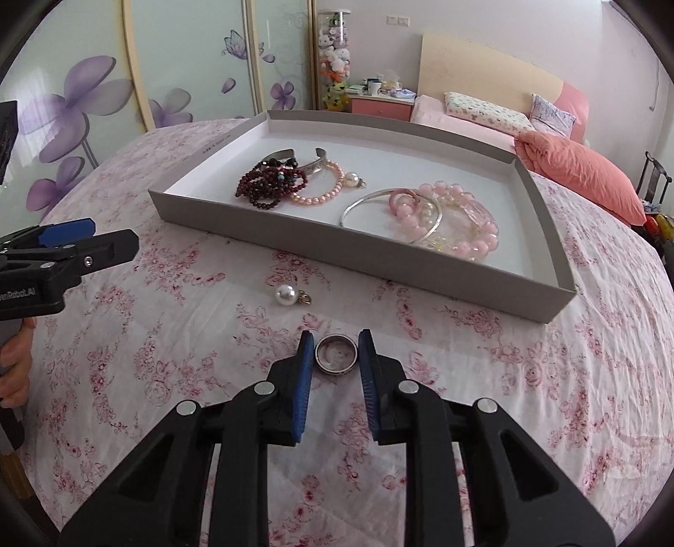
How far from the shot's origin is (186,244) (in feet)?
0.57

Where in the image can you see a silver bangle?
(358,206)

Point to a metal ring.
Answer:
[337, 370]

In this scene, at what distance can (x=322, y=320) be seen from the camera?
0.14 meters

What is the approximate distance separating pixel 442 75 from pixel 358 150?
1901mm

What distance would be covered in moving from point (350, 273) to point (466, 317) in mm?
74

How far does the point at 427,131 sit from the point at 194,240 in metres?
0.26

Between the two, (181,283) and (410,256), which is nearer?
(410,256)

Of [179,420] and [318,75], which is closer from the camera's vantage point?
[179,420]

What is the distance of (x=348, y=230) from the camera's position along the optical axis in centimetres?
12.9

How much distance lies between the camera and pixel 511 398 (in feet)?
0.33

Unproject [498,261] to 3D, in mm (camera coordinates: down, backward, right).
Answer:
(-8, -160, 116)

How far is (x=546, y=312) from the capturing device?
0.389 feet

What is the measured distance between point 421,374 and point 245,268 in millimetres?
121

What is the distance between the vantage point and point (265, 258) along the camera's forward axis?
0.16 m

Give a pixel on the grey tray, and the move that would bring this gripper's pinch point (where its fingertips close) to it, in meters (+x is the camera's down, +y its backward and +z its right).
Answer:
[337, 253], offset (-0.048, -0.017, -0.001)

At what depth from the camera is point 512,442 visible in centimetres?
4.4

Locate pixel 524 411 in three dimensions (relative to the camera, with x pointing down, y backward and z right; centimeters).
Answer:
(7.3, -9.6, 9.9)

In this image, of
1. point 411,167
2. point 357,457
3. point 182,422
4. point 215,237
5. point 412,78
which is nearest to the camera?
point 182,422

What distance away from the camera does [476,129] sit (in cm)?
116.1

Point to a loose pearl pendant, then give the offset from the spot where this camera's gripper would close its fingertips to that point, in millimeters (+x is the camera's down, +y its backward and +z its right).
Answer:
(285, 293), offset (-25, -8, -28)
